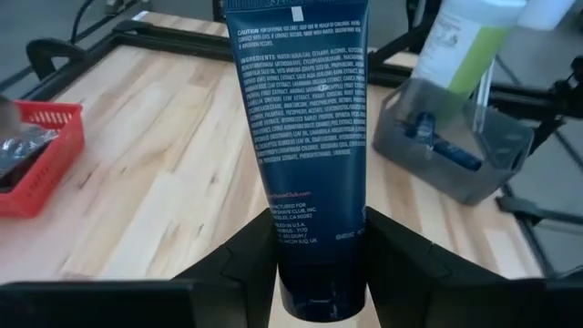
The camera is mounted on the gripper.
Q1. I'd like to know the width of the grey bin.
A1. Approx. 7.3 inches.

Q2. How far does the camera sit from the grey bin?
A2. Approx. 18.8 inches.

